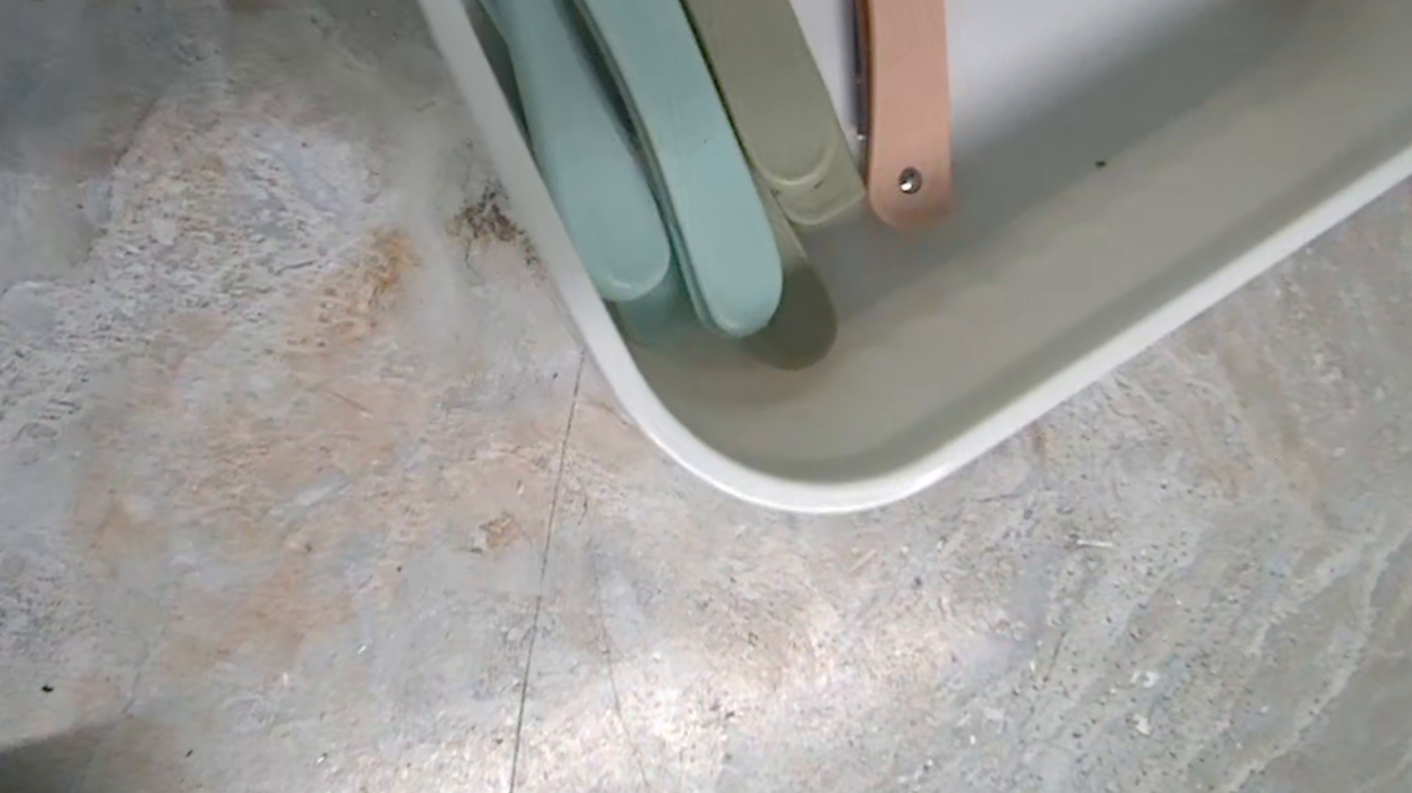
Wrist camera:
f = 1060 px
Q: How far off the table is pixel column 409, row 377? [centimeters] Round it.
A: Measured up from the table, pixel column 409, row 377 is at 0 cm.
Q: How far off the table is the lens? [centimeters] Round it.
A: The camera is 24 cm above the table.
